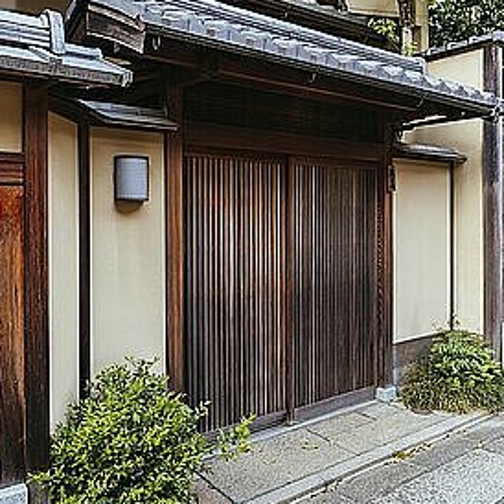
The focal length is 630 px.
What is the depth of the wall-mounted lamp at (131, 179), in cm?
475.0
